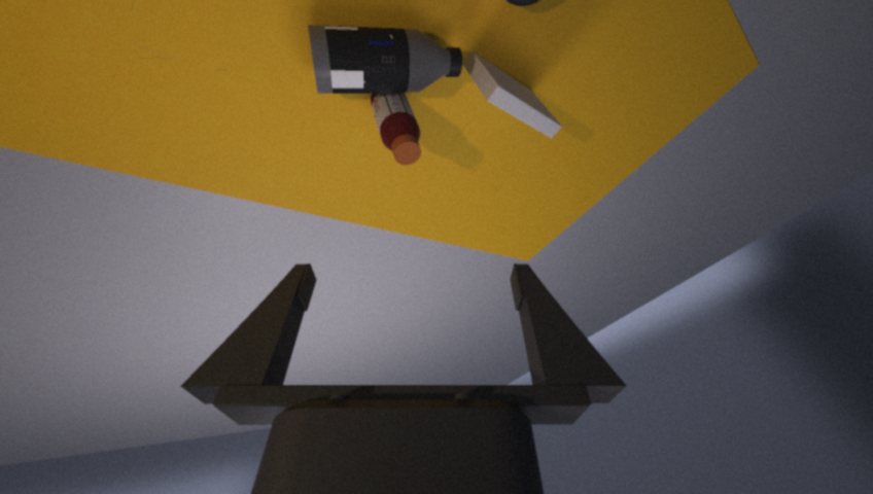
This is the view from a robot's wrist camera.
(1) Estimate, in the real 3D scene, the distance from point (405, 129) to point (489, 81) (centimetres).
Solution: 10.6
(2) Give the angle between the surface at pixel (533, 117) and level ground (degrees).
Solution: 1
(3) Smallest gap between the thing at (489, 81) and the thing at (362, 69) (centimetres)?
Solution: 1.9
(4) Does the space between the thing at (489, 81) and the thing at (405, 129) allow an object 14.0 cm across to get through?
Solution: No.
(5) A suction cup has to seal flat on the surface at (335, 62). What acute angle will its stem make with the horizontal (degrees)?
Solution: 68
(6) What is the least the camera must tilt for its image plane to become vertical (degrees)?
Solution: 35
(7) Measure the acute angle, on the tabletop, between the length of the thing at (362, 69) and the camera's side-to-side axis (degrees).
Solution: 8
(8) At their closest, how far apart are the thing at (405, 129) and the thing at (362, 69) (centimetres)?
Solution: 0.6
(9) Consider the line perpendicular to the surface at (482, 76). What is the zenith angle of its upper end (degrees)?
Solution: 90
